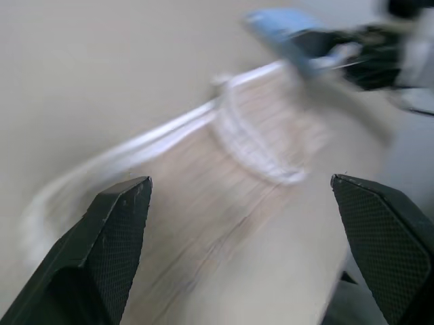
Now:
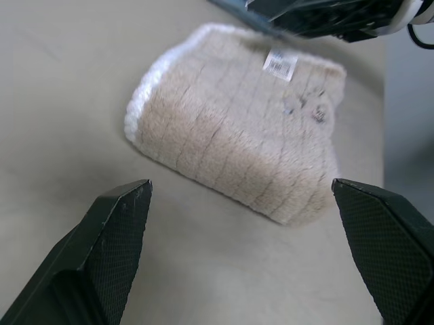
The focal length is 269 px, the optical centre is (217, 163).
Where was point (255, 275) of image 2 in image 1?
[257, 203]
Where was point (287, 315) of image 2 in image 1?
[272, 234]
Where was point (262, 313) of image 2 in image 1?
[256, 225]
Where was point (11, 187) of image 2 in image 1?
[128, 105]
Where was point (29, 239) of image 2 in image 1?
[133, 132]
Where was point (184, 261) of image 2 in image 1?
[216, 173]
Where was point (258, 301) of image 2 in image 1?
[255, 217]
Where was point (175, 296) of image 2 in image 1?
[207, 186]
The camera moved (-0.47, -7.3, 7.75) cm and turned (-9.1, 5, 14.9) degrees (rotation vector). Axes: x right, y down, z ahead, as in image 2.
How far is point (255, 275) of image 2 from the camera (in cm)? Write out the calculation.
In image 1: (257, 203)
Lens distortion: small
With the camera's turn undone = (257, 203) rotated by (9.1, -5, -14.9) degrees = (237, 152)
Shift in y = 152 − 275 = -123 px
Pixels from centre = 152 − 163 = -11 px
Depth = (focal length × move down − pixels from centre × move ahead) ÷ shift = (269 × (-7.3) − (-11) × 7.75) ÷ (-123) = (-1963.7 − (-85.25)) ÷ (-123) = -1878.45 ÷ (-123) = 15.3 cm
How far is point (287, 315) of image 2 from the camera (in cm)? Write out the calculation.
In image 1: (272, 234)
Lens distortion: small
With the camera's turn undone = (272, 234) rotated by (9.1, -5, -14.9) degrees = (257, 177)
Shift in y = 177 − 315 = -138 px
Pixels from centre = 177 − 163 = 14 px
Depth = (focal length × move down − pixels from centre × move ahead) ÷ shift = (269 × (-7.3) − 14 × 7.75) ÷ (-138) = (-1963.7 − 108.5) ÷ (-138) = -2072.2 ÷ (-138) = 15.0 cm
